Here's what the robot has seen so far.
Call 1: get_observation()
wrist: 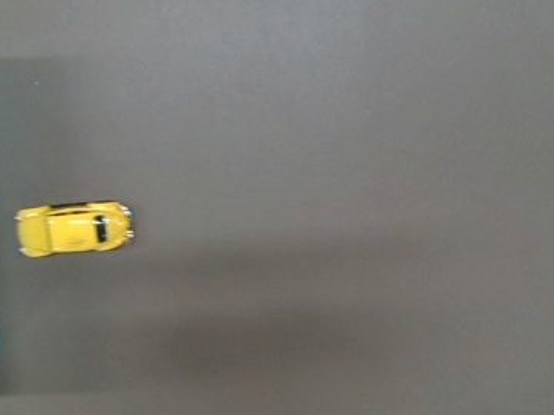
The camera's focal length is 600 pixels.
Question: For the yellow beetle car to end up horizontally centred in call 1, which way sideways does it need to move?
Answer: right

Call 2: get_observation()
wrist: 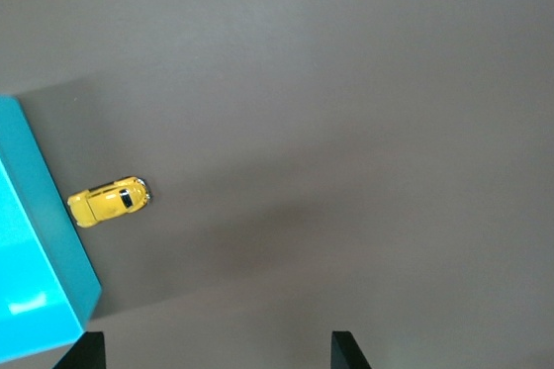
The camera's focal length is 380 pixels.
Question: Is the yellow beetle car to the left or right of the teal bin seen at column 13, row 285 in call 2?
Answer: right

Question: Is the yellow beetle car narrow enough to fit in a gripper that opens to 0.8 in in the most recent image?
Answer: nope

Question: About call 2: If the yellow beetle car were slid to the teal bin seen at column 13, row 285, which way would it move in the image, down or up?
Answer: down

